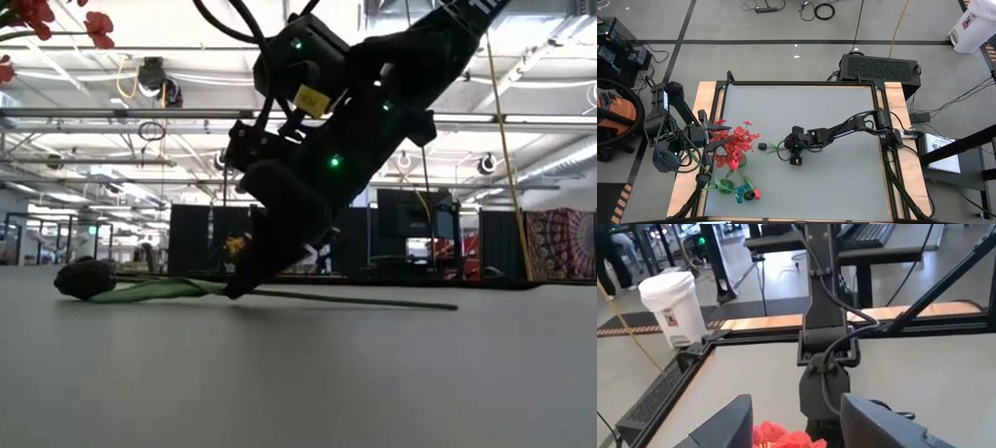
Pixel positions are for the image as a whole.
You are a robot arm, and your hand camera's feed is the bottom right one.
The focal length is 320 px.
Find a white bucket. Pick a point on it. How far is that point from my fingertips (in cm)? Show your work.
Where the fingertips would meet: pixel (794, 411), depth ≈ 11.0 cm
White bucket: pixel (674, 309), depth ≈ 268.8 cm
Ahead = object depth − fingertip depth = 268.8 − 11.0 = 257.8 cm
Right of the fingertips ≈ -77.5 cm
Down from the fingertips ≈ -41.7 cm
Distance = √(ahead² + right² + down²) = √(257.8² + (-77.5)² + (-41.7)²) = 272.4 cm
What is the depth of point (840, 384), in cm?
36.8
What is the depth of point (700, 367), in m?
0.87
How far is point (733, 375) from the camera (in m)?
0.80
